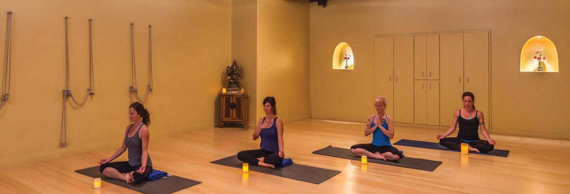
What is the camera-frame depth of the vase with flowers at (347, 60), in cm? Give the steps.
Opposite edges: (347, 52), (348, 69)
Real size across the view ≈ 31.7 cm
Size in pixels = sqrt((348 - 347)^2 + (69 - 52)^2) = 17 px
Focal length ≈ 430 px
Distance from the camera = focal length * real size / size in pixels = 430 * 31.7 / 17 = 801.8 cm
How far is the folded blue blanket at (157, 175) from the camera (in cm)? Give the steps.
Opposite edges: (146, 179), (168, 174)
Real size across the view ≈ 20.5 cm
Size in pixels = sqrt((168 - 146)^2 + (179 - 174)^2) = 23 px
Distance from the camera = focal length * real size / size in pixels = 430 * 20.5 / 23 = 383.3 cm
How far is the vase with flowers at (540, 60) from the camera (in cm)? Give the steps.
Opposite edges: (537, 50), (542, 71)
Real size across the view ≈ 33.0 cm
Size in pixels = sqrt((542 - 537)^2 + (71 - 50)^2) = 22 px
Distance from the camera = focal length * real size / size in pixels = 430 * 33.0 / 22 = 645.0 cm
